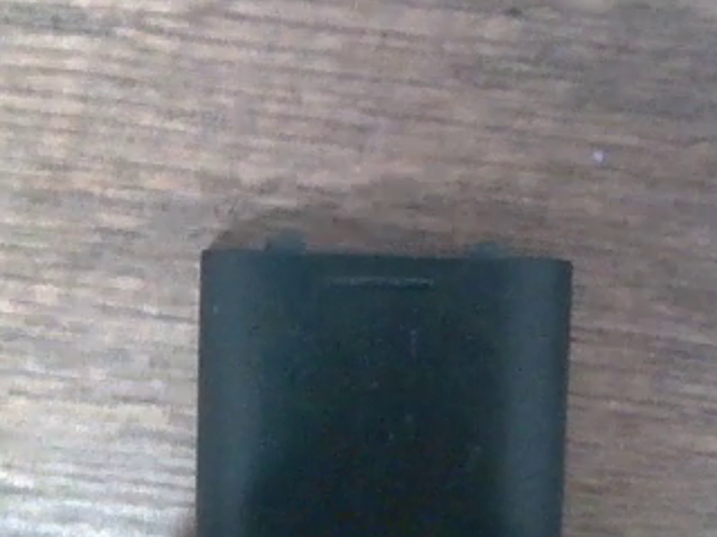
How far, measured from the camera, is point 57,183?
0.100 meters

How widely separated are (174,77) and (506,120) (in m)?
0.036

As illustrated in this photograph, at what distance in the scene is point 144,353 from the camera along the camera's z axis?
9.9cm

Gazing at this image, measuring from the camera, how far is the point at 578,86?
9.3 centimetres

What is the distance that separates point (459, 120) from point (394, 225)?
1.3 centimetres

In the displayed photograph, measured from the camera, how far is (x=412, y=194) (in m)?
0.095

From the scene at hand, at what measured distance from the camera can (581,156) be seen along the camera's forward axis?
93mm

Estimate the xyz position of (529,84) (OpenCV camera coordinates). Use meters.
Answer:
(0.018, -0.019, 0.093)

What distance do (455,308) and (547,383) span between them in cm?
1.3

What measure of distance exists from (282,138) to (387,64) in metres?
0.014

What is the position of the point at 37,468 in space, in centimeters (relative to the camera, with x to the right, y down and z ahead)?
(-3.7, 2.3, 10.1)

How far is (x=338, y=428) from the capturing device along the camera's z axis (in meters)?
0.084

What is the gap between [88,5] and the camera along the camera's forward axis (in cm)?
9.9

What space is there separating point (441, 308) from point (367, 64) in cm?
2.9

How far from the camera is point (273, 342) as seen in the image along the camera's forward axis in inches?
3.39

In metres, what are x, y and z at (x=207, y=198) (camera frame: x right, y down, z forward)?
(-0.016, -0.008, 0.098)

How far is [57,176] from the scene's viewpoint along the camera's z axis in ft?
0.327
